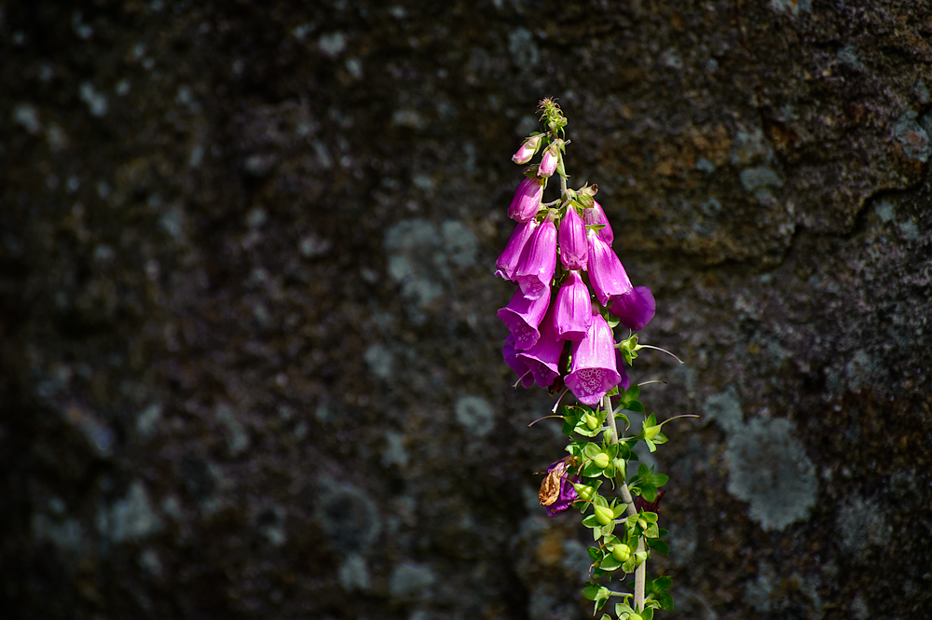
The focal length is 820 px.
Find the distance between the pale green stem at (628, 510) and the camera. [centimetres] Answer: 43.7 centimeters.
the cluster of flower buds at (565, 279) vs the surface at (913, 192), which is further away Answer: The surface at (913, 192).
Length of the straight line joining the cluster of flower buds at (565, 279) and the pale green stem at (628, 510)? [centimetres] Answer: 12.9 centimeters.
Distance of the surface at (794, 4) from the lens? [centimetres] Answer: 56.5 centimeters.
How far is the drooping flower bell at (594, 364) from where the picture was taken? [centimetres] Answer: 39.6 centimeters.
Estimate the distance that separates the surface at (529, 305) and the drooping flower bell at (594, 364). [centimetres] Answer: 4.5 centimeters.
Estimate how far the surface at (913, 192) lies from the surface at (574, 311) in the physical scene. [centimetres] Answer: 30.7 centimeters.
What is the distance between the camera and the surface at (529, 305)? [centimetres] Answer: 41.4 centimeters.
